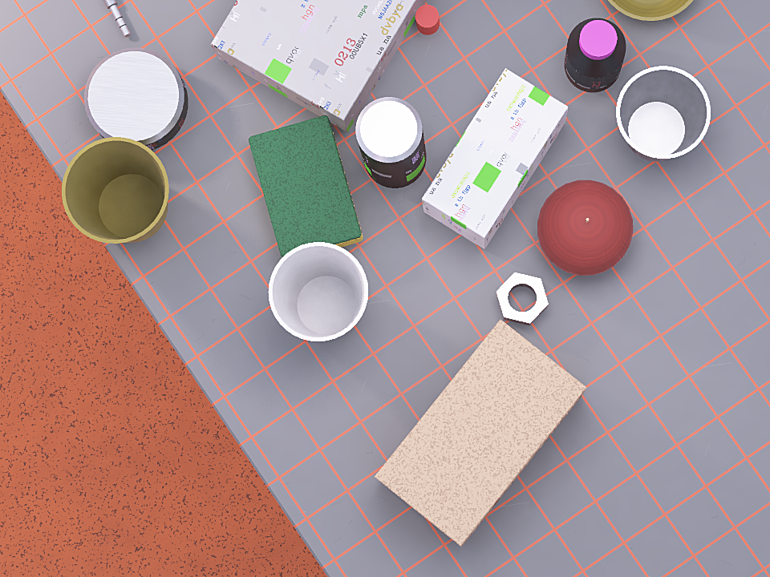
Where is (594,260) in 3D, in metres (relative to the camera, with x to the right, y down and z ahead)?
(0.171, -0.023, 1.868)

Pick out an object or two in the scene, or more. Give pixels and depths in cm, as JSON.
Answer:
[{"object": "cup", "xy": [116, 191], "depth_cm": 194.9}, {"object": "plug", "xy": [117, 16], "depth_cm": 196.3}]

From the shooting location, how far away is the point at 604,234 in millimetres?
1860

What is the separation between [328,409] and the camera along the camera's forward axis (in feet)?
6.309

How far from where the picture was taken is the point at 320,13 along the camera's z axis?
190.7cm

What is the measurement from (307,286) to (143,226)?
0.490 feet

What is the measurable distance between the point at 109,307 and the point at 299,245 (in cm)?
69.9

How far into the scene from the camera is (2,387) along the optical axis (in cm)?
255.9

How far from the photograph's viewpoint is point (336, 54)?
190.3cm

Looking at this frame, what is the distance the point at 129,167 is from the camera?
6.339 feet

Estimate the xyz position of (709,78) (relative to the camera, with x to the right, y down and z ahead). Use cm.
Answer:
(27.5, -17.9, 194.2)

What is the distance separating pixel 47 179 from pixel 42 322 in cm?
16.2

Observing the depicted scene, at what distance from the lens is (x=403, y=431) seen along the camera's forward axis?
1918 mm

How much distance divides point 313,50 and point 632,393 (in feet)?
1.280

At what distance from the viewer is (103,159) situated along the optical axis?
1.903m
